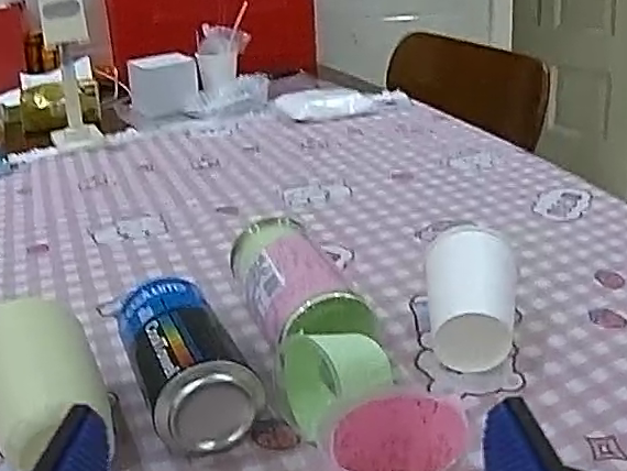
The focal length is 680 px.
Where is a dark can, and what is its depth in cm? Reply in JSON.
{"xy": [205, 394], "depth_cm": 35.4}
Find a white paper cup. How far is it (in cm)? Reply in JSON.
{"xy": [473, 274], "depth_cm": 44.0}
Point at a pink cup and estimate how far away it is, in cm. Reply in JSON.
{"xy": [394, 448], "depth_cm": 31.6}
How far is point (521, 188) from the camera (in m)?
0.73
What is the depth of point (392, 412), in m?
0.32
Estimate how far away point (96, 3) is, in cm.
135.8
